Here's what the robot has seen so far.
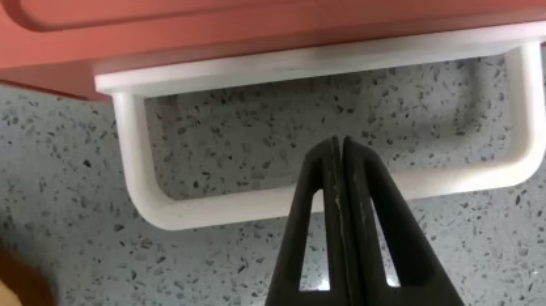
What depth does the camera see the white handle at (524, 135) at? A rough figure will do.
approx. 143 mm

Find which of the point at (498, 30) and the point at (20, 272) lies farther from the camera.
the point at (20, 272)

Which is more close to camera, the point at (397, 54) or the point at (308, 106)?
the point at (397, 54)

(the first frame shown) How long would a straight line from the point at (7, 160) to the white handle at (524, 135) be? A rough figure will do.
approx. 211 mm

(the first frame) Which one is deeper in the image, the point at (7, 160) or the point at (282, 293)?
the point at (7, 160)

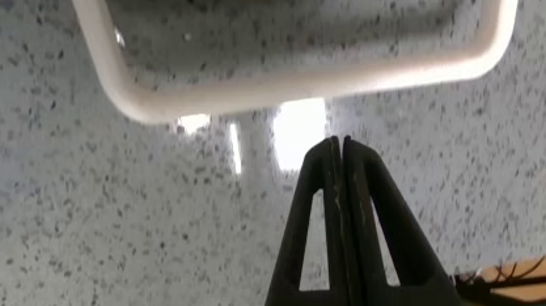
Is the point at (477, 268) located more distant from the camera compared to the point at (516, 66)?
yes

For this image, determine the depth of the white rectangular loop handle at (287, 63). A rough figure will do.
approx. 184 mm

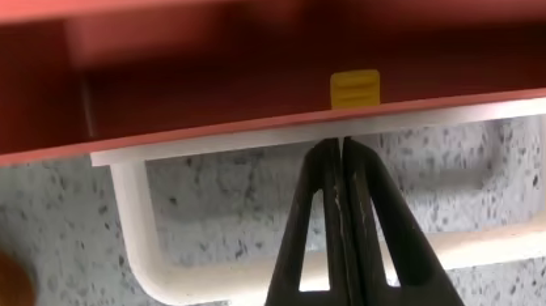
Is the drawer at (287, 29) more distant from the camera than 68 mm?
yes

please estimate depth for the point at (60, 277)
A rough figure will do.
approx. 177 mm

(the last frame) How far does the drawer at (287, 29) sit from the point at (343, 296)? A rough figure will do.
approx. 102 mm

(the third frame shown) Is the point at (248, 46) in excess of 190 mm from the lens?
no

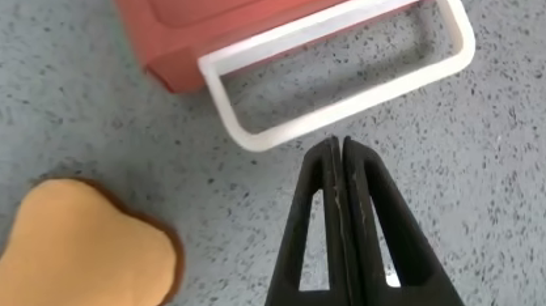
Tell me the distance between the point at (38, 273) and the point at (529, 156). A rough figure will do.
approx. 310 mm

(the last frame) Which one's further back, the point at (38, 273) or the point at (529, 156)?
the point at (529, 156)

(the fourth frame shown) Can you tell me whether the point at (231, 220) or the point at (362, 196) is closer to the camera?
the point at (362, 196)

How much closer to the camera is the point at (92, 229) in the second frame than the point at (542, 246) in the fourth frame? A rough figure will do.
62 mm

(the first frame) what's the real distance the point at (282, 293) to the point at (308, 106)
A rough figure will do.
approx. 120 mm

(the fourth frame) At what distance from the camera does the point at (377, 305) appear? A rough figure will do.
approx. 76 mm

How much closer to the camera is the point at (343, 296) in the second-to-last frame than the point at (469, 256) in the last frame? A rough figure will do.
189 mm

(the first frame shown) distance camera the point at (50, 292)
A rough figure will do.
approx. 188 mm

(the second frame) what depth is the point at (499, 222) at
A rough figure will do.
approx. 239 mm

